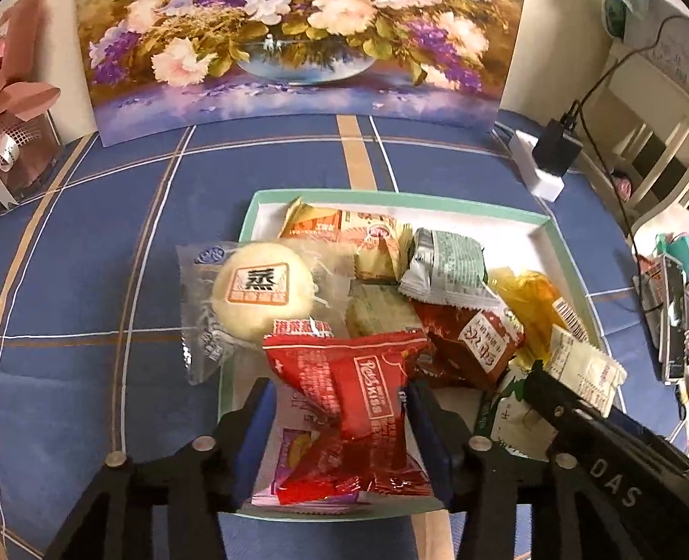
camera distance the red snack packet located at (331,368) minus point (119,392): -5.7 centimeters.
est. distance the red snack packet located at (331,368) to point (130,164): 38.1 centimeters.
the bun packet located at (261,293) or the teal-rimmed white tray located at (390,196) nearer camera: The bun packet.
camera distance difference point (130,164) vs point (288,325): 16.5 centimeters.
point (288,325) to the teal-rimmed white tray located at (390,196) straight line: 16.1 centimeters.
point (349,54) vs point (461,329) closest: Point (461,329).
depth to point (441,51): 30.9 centimeters.
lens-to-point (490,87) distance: 34.6 centimeters.
